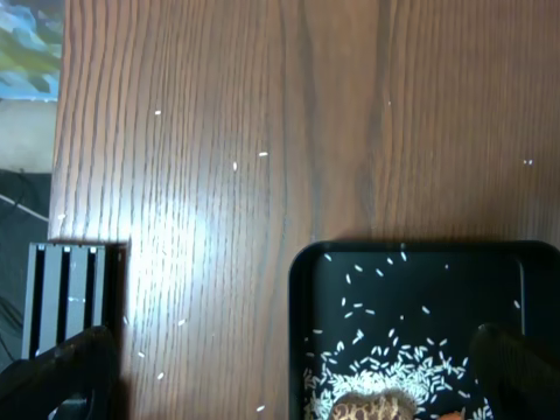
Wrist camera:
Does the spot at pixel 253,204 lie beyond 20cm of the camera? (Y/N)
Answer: Y
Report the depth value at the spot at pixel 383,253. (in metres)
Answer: Roughly 0.286m from the viewpoint.
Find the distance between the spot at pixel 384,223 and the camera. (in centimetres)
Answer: Roughly 29.0cm.
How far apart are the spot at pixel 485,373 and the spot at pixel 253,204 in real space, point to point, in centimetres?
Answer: I'd say 22.6cm.
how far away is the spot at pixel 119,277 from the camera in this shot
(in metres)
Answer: It's about 0.303m away.
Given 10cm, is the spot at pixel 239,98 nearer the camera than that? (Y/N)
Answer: N
